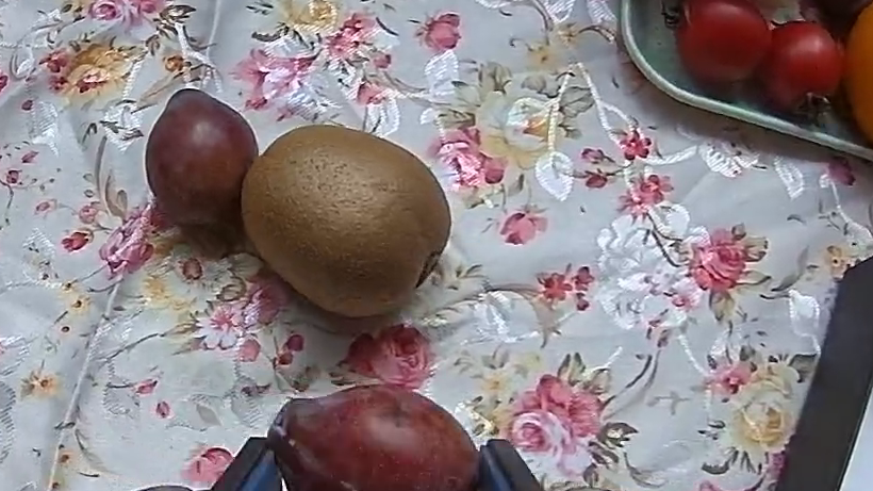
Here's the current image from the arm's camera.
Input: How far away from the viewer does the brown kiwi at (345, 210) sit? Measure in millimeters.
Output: roughly 202 millimeters
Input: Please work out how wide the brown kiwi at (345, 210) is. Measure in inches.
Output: roughly 2 inches
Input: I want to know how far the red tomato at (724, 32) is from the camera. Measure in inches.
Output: roughly 10 inches
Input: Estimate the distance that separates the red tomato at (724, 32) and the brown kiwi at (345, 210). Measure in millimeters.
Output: roughly 146 millimeters
